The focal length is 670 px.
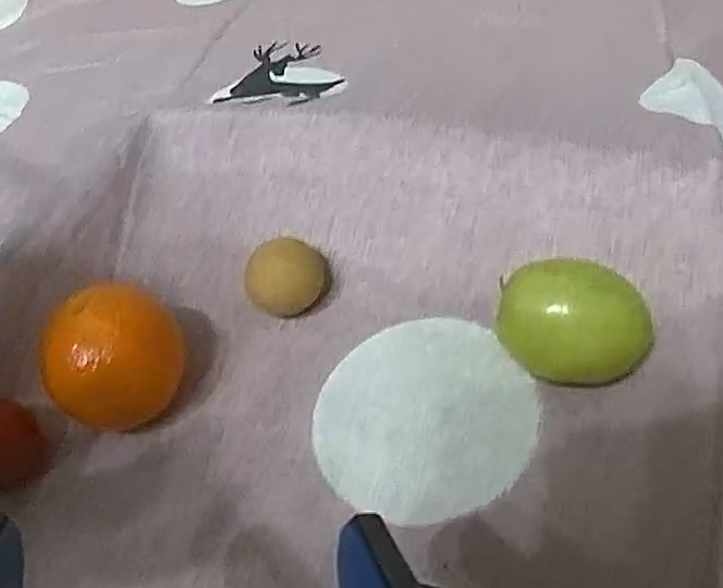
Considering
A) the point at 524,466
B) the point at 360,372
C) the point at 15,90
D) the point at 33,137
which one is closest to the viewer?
the point at 524,466

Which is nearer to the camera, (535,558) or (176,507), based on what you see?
(535,558)

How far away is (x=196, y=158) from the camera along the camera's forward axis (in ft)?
0.858

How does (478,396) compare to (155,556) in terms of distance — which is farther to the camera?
(478,396)

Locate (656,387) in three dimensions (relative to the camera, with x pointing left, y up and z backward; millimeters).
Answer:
(-90, -25, -186)

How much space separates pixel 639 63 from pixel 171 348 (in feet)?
0.849

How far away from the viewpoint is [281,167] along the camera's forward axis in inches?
9.88

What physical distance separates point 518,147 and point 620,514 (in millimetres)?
124

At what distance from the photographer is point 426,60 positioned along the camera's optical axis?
0.322m

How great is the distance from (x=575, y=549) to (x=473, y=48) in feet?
0.826

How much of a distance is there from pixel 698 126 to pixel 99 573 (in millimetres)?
255

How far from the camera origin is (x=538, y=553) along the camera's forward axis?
16.3 cm

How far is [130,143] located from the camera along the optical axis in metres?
0.264

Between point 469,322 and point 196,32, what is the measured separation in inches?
10.76

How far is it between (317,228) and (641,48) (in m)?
0.206

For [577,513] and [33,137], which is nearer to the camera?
[577,513]

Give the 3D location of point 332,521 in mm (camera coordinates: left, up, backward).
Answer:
(6, -62, -177)

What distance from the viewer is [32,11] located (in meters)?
0.451

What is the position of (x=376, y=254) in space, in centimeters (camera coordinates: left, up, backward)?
(-0.5, 1.4, -23.5)

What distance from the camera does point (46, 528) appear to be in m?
0.180

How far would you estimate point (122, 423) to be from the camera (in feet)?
0.627

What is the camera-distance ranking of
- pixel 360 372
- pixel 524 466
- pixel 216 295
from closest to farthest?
pixel 524 466
pixel 360 372
pixel 216 295

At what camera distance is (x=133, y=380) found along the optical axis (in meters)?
0.185
